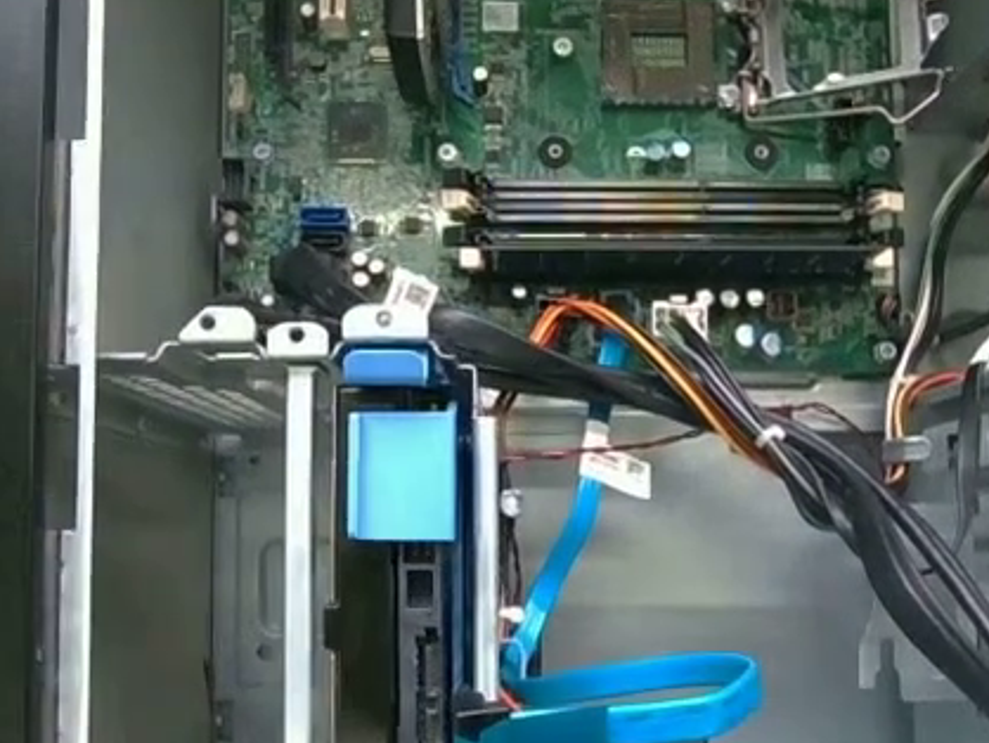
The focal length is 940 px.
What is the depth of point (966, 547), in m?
0.266
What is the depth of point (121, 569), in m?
0.253
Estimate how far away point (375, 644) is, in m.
0.193
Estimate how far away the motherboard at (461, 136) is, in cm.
34.0
